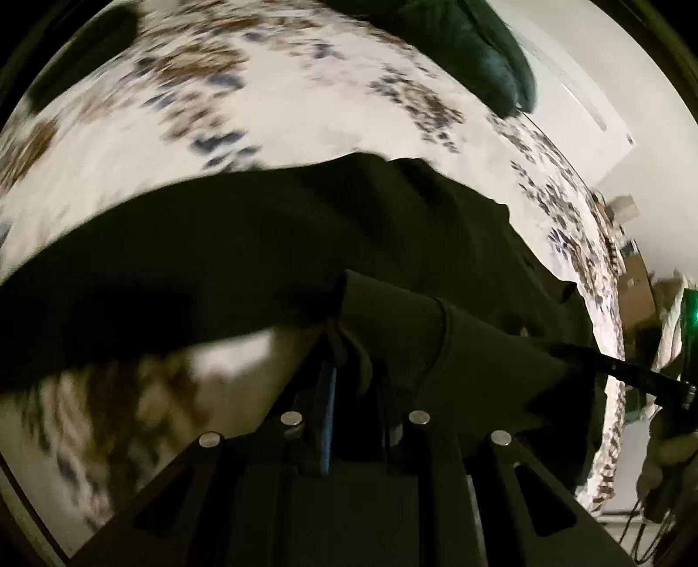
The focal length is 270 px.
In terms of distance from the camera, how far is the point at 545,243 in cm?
38.1

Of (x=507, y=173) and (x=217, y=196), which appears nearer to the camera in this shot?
(x=217, y=196)

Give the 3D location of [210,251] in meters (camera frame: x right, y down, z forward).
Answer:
(-0.086, -0.028, 0.147)

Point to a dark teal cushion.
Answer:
(471, 48)

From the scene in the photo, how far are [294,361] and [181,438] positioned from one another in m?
0.092

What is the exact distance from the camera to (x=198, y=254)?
0.144 metres

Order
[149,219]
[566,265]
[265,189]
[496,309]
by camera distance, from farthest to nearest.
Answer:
1. [566,265]
2. [496,309]
3. [265,189]
4. [149,219]

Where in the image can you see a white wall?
(611, 87)

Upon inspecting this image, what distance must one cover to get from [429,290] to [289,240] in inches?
4.59

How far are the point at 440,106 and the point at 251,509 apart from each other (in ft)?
1.928

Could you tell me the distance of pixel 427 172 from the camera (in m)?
0.242

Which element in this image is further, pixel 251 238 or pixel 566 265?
pixel 566 265

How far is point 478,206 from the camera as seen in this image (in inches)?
10.55

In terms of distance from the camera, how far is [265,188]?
0.180m

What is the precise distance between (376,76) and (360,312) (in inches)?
18.08

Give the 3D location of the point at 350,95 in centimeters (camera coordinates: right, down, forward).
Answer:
(0.1, -28.5, 29.7)

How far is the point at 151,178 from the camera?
16.6 centimetres

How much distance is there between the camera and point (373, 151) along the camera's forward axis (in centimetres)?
26.7

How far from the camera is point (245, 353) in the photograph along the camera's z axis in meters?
0.156

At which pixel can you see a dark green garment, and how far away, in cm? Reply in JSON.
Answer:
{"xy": [279, 244], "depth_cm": 16.8}
